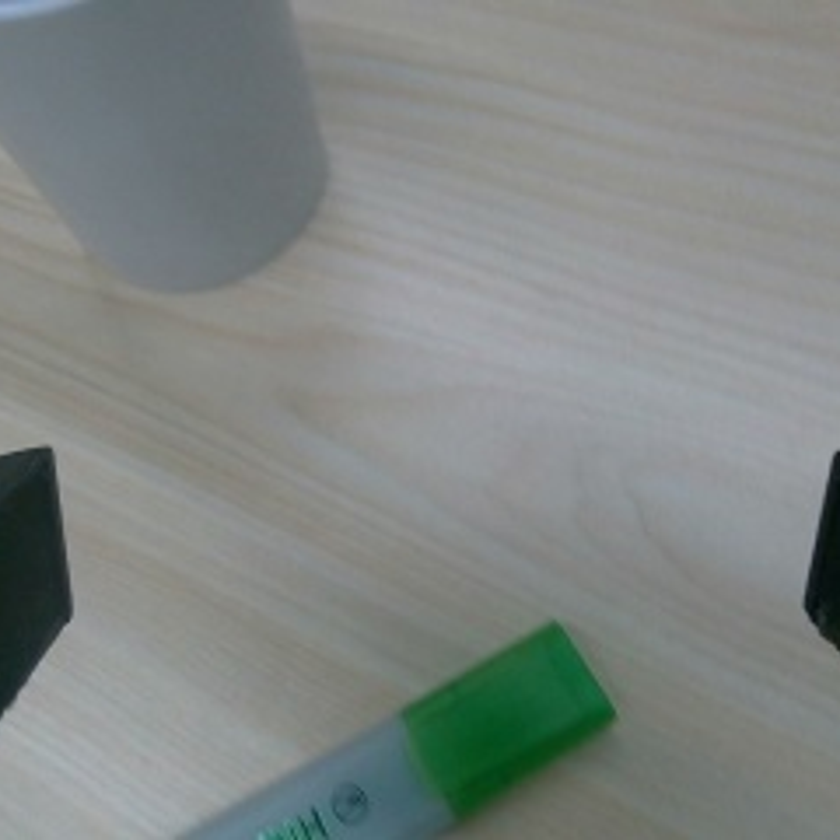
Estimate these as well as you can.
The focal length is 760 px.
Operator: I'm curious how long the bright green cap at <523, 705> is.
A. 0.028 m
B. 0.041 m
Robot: B
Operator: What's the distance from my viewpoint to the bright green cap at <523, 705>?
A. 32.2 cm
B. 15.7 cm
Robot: B
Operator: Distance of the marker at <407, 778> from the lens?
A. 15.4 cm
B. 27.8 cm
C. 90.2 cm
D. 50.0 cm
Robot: A
